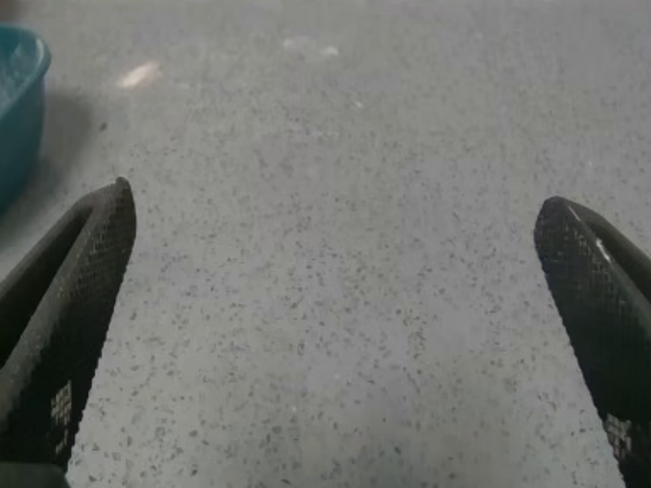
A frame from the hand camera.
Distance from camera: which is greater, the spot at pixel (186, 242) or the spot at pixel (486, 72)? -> The spot at pixel (486, 72) is deeper.
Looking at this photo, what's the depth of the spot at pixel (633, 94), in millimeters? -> The depth is 472 millimeters.
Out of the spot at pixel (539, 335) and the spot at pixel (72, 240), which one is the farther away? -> The spot at pixel (539, 335) is the more distant one.
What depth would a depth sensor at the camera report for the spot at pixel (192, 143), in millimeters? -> I'd estimate 414 millimeters.
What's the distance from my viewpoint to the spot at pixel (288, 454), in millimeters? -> It's 254 millimeters away.
